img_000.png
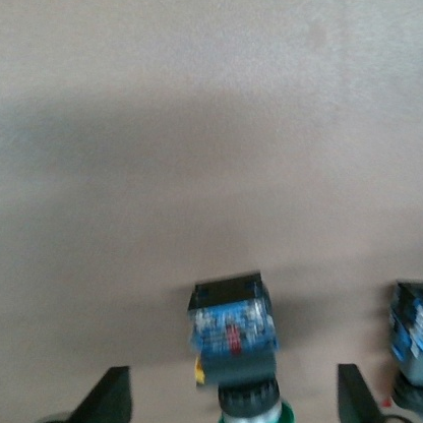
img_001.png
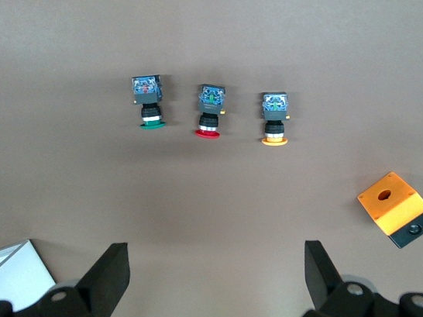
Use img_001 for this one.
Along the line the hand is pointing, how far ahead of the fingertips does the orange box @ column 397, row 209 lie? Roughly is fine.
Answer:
Roughly 10 inches.
